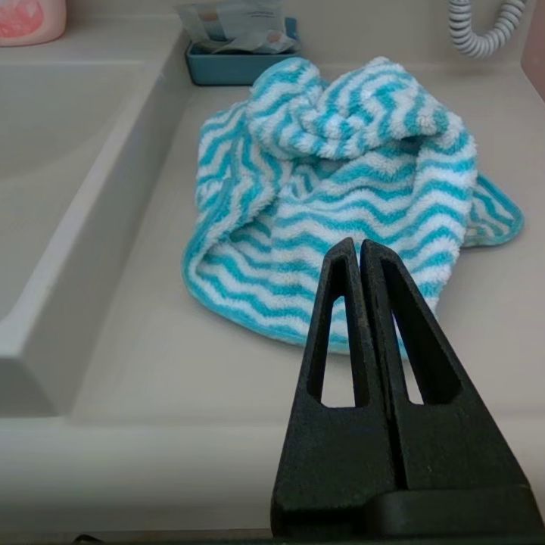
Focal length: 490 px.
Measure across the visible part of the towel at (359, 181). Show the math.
True size ≈ 19.1 cm
Edges: (208, 308), (446, 109)
Size in the image = √((446 - 208)² + (308 - 109)²) = 310 px
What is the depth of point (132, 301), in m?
0.317
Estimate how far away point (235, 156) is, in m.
0.358
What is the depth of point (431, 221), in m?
0.297
